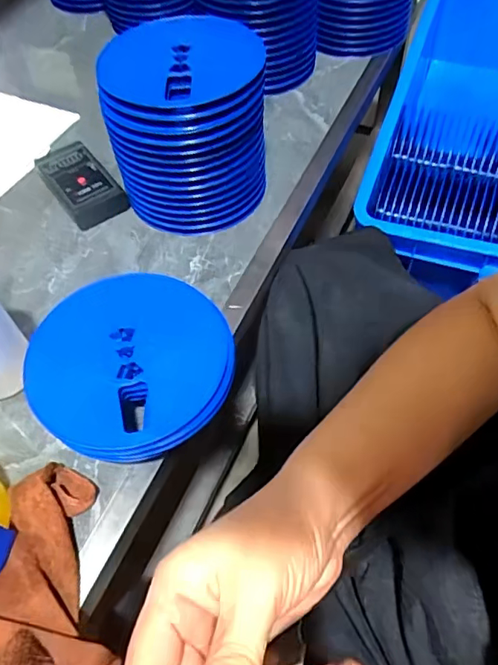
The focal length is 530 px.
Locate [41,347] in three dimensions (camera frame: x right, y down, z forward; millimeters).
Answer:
(-181, 13, 458)

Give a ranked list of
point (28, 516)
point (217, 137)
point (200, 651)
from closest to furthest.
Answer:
1. point (200, 651)
2. point (28, 516)
3. point (217, 137)

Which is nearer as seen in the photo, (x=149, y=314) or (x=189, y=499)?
(x=149, y=314)

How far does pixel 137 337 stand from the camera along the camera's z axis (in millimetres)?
471

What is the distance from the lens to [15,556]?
0.415 m

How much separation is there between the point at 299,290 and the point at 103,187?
0.279 metres

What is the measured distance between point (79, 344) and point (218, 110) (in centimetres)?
25.7

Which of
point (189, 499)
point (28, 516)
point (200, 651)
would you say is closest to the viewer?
point (200, 651)

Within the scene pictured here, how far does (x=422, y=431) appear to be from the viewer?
297 millimetres

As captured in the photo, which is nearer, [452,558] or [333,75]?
[452,558]

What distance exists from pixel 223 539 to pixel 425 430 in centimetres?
13.3

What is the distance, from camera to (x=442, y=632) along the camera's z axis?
0.360 metres

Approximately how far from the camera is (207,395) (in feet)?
1.443

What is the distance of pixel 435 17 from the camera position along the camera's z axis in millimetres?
848

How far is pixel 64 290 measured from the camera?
59.9cm

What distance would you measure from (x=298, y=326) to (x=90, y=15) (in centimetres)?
78.0

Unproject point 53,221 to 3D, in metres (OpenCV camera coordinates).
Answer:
(-0.244, -0.139, 0.658)

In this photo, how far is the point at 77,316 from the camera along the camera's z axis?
1.563 ft

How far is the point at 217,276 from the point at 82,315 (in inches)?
6.74

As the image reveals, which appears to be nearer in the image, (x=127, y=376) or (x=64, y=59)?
(x=127, y=376)

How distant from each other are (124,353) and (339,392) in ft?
0.770

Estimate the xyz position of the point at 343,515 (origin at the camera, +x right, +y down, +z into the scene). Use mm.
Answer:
(48, 93, 267)

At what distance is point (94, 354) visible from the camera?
45.8 cm
